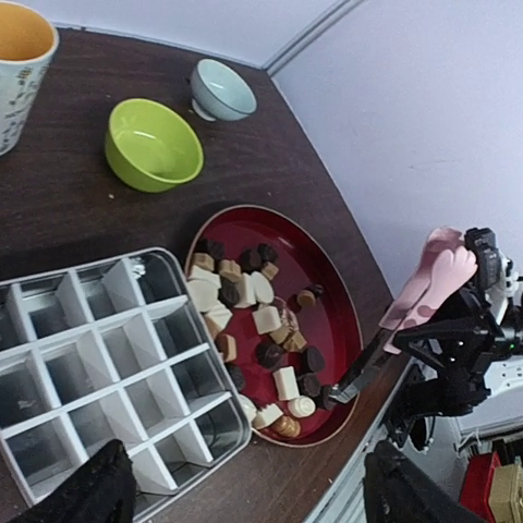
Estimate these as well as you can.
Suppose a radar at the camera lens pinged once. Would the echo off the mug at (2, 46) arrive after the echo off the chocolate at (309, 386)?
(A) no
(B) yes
(A)
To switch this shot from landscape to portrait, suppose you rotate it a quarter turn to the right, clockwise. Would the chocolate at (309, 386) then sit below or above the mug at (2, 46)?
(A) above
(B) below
(B)
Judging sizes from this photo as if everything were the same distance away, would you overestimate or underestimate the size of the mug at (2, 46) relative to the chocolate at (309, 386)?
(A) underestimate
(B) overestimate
(B)
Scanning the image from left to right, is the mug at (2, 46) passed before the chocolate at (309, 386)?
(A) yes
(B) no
(A)
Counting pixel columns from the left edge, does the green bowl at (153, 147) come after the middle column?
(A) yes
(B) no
(B)
